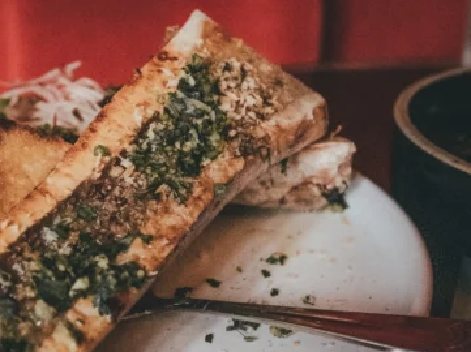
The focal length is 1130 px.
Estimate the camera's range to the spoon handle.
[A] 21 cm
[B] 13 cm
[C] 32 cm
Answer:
C
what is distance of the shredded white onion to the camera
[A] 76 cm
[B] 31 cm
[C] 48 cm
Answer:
C
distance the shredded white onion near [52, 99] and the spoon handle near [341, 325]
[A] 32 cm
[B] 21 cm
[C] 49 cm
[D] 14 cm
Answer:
B
